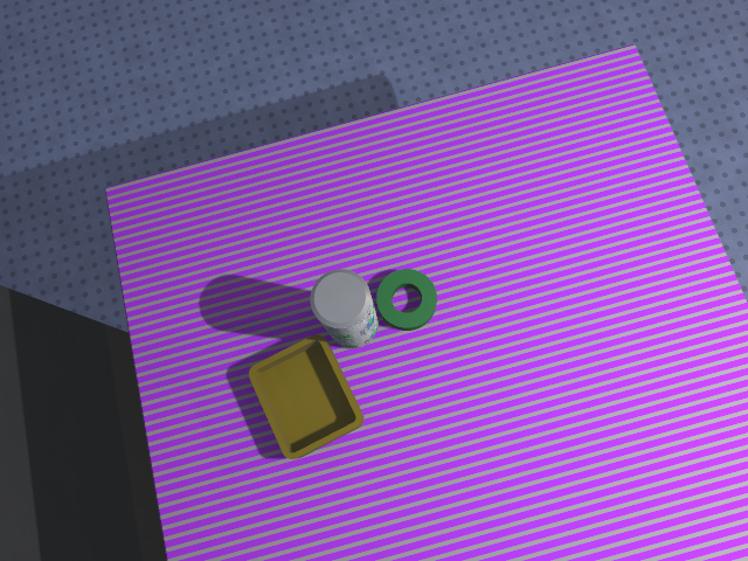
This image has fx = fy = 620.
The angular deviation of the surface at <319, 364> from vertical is 90°.
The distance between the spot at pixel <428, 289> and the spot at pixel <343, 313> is 5.8 in.
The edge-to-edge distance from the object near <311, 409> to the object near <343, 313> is 0.3 in.
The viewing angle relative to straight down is 15°.
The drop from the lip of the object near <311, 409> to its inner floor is 1.0 in.
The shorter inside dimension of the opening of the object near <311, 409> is 2.9 in.
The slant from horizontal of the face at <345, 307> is 0°.
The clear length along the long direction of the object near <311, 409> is 3.6 in.
